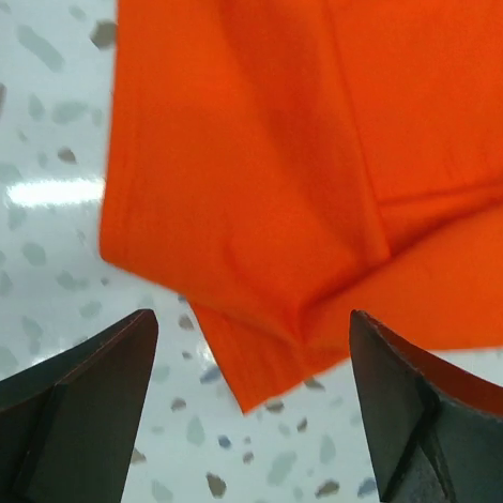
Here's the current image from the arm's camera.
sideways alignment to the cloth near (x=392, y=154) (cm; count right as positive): 9
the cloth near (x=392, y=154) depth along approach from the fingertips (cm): 17
